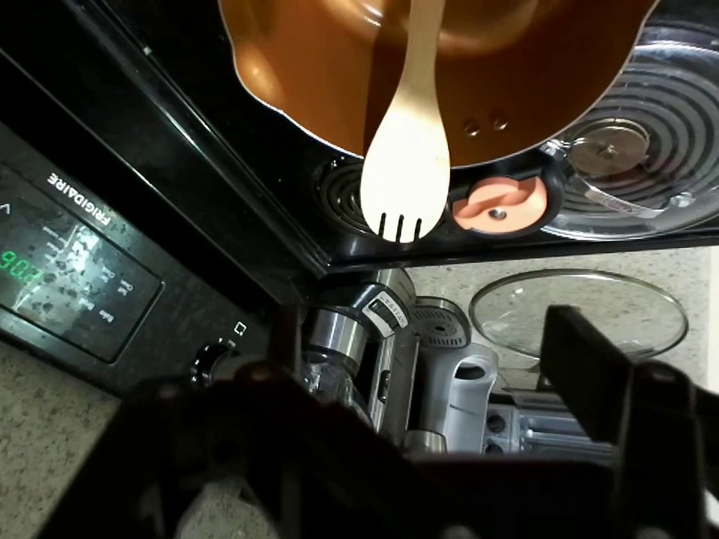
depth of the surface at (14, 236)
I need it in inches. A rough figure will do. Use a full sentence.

From where the picture was taken, the surface at (14, 236) is about 17 inches away.

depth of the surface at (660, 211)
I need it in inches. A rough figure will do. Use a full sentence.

The z-distance from the camera to the surface at (660, 211) is 22 inches.

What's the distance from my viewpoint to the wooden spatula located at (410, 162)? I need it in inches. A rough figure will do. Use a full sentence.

The distance from the camera to the wooden spatula located at (410, 162) is 15 inches.

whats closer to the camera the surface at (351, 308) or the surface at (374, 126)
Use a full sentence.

Comparing the surface at (351, 308) and the surface at (374, 126), the smaller distance from the camera belongs to the surface at (374, 126).

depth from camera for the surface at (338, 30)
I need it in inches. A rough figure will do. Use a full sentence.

From the look of it, the surface at (338, 30) is 17 inches from the camera.

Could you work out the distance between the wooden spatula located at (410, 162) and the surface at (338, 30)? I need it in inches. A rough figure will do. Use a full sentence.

The 3D distance between the wooden spatula located at (410, 162) and the surface at (338, 30) comes to 5 inches.

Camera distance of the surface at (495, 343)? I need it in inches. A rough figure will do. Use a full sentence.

In this image, the depth of the surface at (495, 343) is roughly 42 inches.

